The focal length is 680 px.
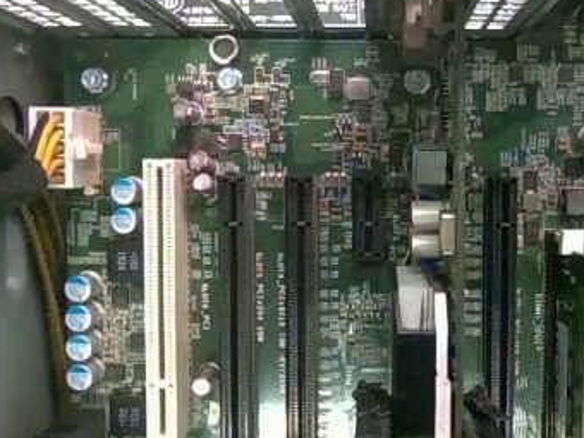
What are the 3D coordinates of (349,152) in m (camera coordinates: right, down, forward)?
(0.018, -0.021, 0.211)

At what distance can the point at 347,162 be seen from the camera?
211 millimetres

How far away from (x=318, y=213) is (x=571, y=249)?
77mm

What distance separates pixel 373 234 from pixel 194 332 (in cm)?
6.4

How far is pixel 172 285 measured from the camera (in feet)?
0.695

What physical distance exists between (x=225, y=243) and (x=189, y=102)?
1.78 inches

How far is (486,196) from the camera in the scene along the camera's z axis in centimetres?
20.3

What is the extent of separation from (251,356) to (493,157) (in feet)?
0.323

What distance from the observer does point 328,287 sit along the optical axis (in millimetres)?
214

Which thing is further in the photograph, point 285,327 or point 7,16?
point 285,327

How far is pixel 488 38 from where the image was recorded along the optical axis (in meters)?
0.202

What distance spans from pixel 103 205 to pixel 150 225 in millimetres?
20

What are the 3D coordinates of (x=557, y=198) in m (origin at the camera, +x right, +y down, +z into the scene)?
(0.083, -0.006, 0.203)

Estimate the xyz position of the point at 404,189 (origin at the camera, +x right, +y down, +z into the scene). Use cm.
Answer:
(3.5, -0.9, 20.9)

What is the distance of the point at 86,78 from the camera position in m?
0.220

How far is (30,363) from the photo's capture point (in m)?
0.217

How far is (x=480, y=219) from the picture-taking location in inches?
8.07

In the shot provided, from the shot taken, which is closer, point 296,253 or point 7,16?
point 7,16

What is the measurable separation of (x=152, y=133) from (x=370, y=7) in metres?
0.082

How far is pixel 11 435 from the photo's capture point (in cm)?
20.9
